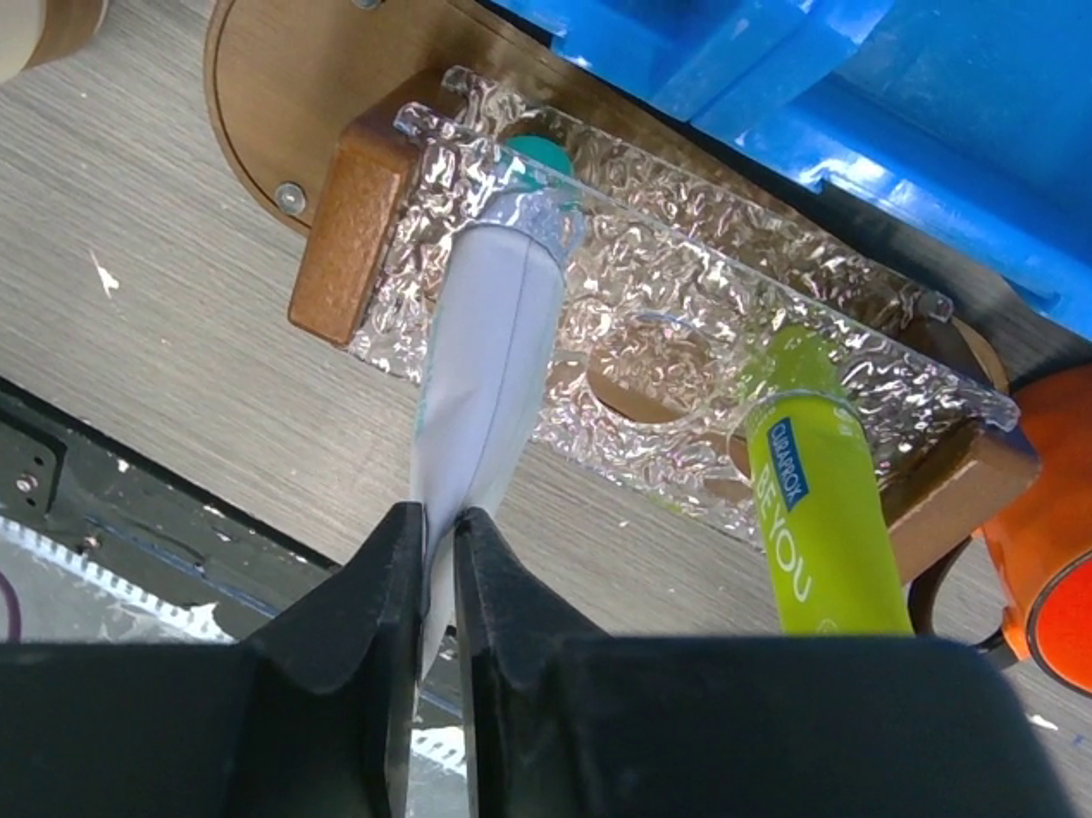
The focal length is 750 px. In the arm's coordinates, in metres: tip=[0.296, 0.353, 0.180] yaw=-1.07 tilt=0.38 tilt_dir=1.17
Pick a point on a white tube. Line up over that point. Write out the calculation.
White tube: pixel (495, 345)
Where the gripper would land: (542, 237)
Gap right in the picture ≈ 0.007 m, ignoring height (the point only appears left of the landing spot because of the viewpoint)
Gap up in the picture ≈ 0.025 m, ignoring height (the point only appears below the landing spot because of the viewpoint)
Picture right, in the arm's axes = (cos(yaw), sin(yaw)) = (cos(-1.07), sin(-1.07)) = (0.480, -0.877)
Picture up, in the arm's axes = (-sin(yaw), cos(yaw)) = (0.877, 0.480)
Move = gap right · picture right + gap up · picture up = 0.007 · (0.480, -0.877) + 0.025 · (0.877, 0.480) = (0.025, 0.006) m
Goal = tip + move = (0.296, 0.353) + (0.025, 0.006) = (0.321, 0.359) m
Distance to move = √(0.025² + 0.006²) = 0.026 m
Lined up already (within 0.02 m)? 0.026 ≥ 0.02, so no
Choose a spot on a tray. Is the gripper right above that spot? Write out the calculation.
Tray: pixel (281, 71)
Where the gripper would land: (542, 237)
Gap right in the picture ≈ -0.087 m
Gap up in the picture ≈ 0.059 m
Picture right, in the arm's axes = (cos(yaw), sin(yaw)) = (cos(-1.07), sin(-1.07)) = (0.480, -0.877)
Picture up, in the arm's axes = (-sin(yaw), cos(yaw)) = (0.877, 0.480)
Move = gap right · picture right + gap up · picture up = -0.087 · (0.480, -0.877) + 0.059 · (0.877, 0.480) = (0.010, 0.105) m
Goal = tip + move = (0.296, 0.353) + (0.010, 0.105) = (0.306, 0.458) m
Distance to move = √(0.010² + 0.105²) = 0.105 m
Lined up (within 0.02 m)? 0.105 ≥ 0.02, so no
